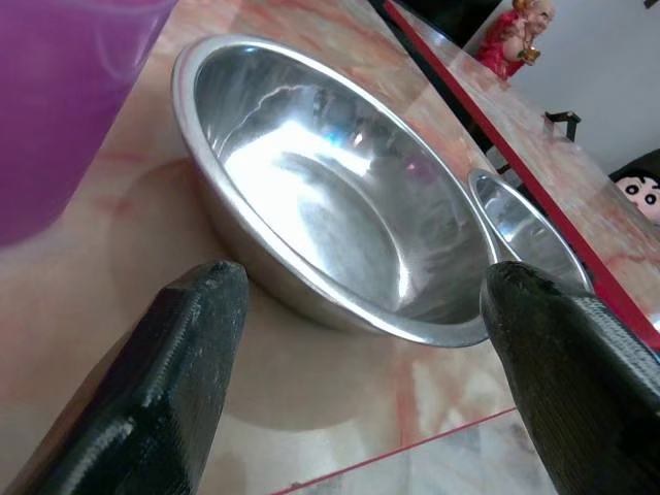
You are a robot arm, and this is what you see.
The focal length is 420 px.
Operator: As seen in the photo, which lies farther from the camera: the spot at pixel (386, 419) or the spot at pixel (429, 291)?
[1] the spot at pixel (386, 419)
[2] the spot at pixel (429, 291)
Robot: 2
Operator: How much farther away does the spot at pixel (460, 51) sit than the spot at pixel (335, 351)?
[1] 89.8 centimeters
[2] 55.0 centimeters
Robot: 1
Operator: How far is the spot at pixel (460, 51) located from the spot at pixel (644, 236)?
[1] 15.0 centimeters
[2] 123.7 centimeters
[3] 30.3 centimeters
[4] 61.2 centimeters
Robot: 4
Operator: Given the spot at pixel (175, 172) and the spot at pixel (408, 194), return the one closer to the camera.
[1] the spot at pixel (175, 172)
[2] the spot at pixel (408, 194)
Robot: 1
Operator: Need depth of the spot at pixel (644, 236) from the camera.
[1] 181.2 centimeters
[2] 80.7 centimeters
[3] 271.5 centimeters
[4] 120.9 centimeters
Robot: 2
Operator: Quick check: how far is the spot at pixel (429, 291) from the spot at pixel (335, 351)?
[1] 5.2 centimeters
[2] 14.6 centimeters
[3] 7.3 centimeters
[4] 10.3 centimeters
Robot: 3
